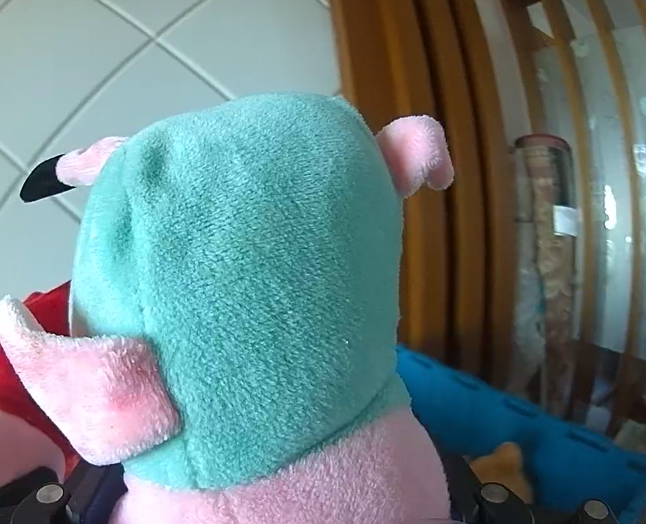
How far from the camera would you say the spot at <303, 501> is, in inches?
approx. 2.6 in

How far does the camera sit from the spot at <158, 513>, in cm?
approx. 6.5 cm

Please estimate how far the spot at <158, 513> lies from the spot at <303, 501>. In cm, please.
approx. 3.3 cm

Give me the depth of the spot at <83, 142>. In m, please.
approx. 0.683 m

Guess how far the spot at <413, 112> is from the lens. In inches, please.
approx. 33.3 in

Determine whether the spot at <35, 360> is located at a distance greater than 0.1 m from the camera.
no

